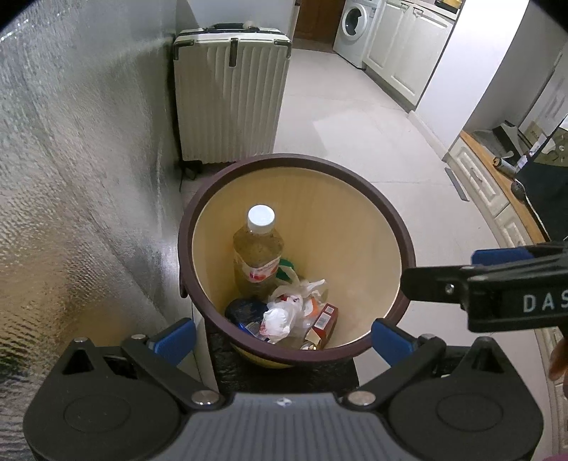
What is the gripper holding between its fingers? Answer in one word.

Nothing

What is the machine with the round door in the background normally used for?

It is used for washing clothes.

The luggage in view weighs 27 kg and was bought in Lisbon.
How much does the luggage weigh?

27 kg

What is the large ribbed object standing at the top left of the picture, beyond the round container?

It is a light-coloured suitcase with dark trim.

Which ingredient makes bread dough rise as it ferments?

Yeast

So how far is the capped bottle seen at (258, 255) from the brown-rimmed bin seen at (383, 206)? Reply in plain English.

Straight-line distance, the capped bottle seen at (258, 255) to the brown-rimmed bin seen at (383, 206): 17.2 centimetres.

